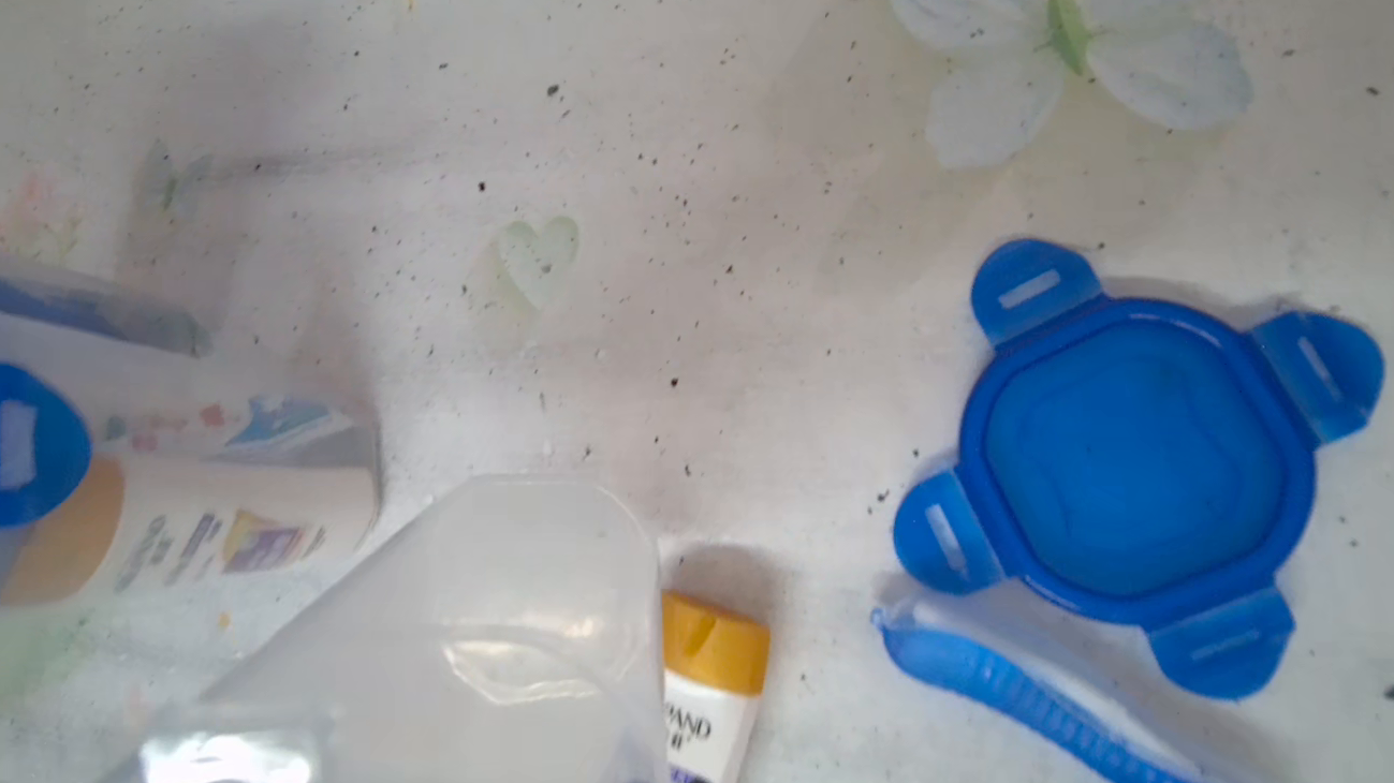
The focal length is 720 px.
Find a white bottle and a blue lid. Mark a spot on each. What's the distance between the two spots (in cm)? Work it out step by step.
White bottle: pixel (718, 649), depth ≈ 22.1 cm
Blue lid: pixel (1126, 488), depth ≈ 20.7 cm
Gap in the image plane ≈ 12.6 cm
Depth gap = 22.1 − 20.7 = 1.4 cm
Straight-line distance = √(gap in the image plane² + depth gap²) = √(12.6² + 1.4²) = 12.7 cm
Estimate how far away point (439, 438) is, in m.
0.284
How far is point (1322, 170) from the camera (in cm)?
20.6
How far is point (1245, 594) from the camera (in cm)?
19.5
